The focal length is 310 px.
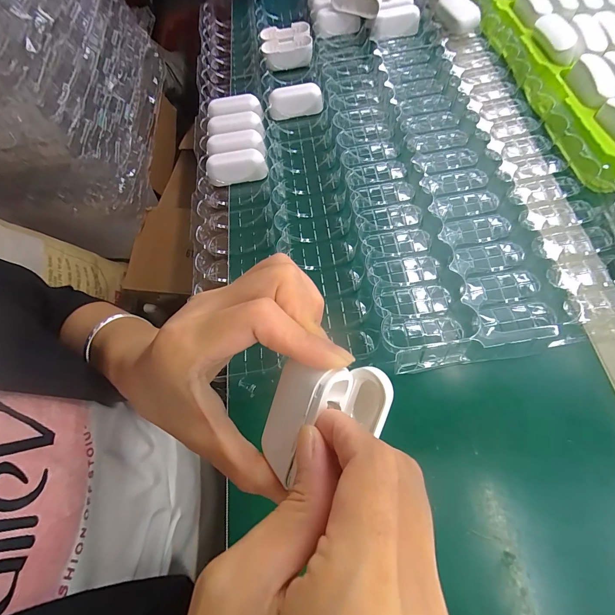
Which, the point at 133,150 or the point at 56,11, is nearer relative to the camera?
the point at 56,11

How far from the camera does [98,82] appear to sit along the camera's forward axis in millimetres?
690

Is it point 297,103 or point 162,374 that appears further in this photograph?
point 297,103

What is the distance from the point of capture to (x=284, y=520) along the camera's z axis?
10.7cm

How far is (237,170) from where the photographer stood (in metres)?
0.34

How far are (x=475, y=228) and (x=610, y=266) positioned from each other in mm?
113

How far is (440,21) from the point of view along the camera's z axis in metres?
0.40

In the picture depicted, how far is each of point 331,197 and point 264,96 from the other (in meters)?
0.16

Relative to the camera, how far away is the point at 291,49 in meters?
0.40

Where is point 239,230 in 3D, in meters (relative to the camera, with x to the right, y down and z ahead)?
(-0.070, -0.081, 0.323)

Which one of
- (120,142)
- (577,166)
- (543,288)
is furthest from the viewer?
(120,142)

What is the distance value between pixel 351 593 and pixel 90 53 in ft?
3.11

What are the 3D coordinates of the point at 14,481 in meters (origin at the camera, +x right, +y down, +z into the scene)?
(-0.156, 0.092, 0.172)

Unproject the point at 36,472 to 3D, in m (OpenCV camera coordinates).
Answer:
(-0.152, 0.092, 0.182)

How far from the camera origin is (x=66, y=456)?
20.1 cm

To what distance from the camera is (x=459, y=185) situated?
31.3 cm

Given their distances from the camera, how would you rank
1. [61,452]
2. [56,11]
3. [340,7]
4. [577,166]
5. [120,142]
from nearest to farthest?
[61,452]
[577,166]
[340,7]
[56,11]
[120,142]

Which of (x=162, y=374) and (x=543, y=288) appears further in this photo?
(x=543, y=288)

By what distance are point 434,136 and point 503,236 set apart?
14.5 centimetres

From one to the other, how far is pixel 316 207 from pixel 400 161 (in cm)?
11.1

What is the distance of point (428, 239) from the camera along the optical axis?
0.964ft

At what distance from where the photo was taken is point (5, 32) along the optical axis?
0.49 m

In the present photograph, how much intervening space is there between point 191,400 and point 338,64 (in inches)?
18.17
